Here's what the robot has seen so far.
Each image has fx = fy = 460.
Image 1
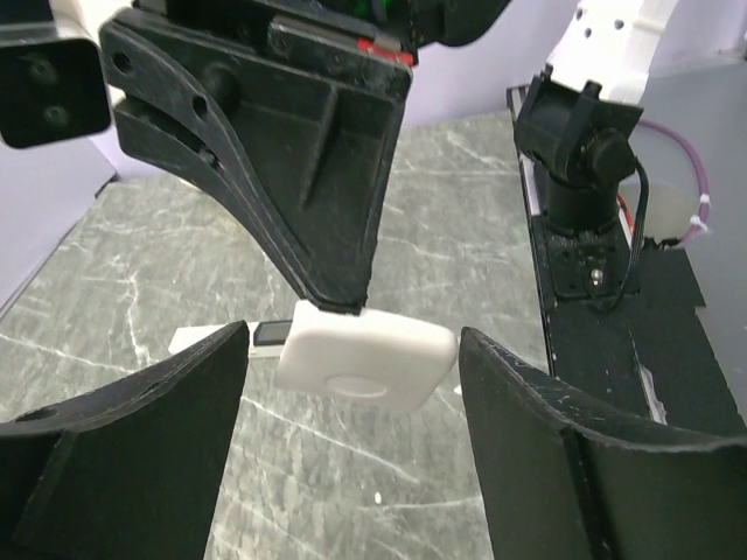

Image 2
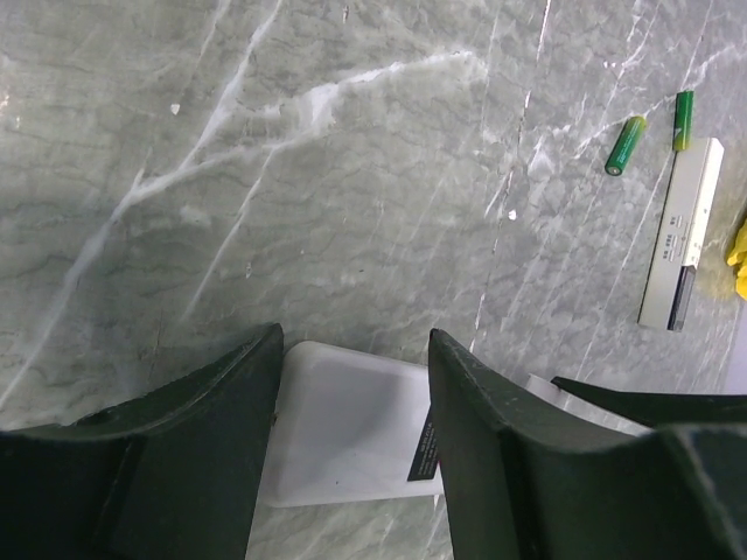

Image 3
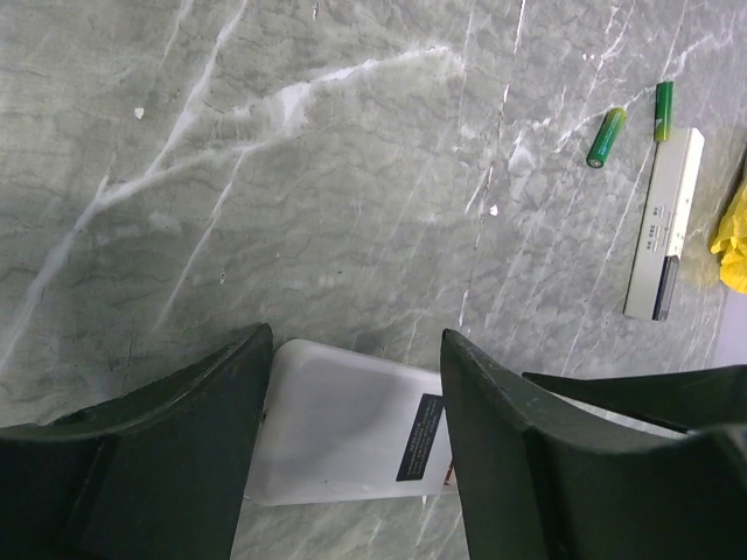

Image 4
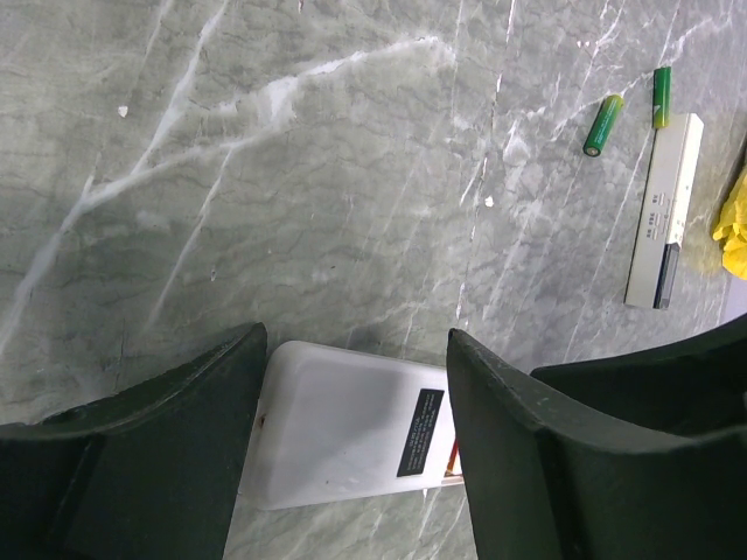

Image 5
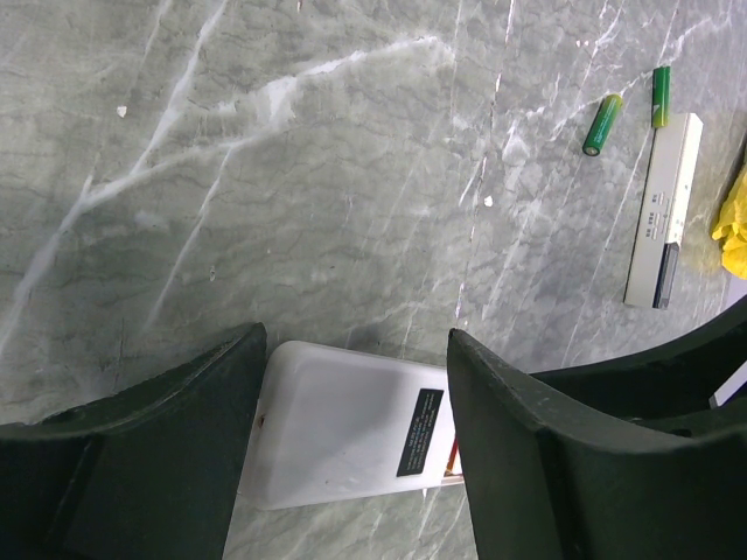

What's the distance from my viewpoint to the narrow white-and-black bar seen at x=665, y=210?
about 346 mm

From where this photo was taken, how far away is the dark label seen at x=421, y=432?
about 189 mm

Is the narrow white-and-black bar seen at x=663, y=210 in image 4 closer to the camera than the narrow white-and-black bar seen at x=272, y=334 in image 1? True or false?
true

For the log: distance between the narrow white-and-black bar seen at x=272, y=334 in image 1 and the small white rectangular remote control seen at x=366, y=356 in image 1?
about 331 mm

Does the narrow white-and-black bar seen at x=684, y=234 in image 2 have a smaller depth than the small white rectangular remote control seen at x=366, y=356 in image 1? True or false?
false

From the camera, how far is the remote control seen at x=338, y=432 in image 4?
about 158 mm

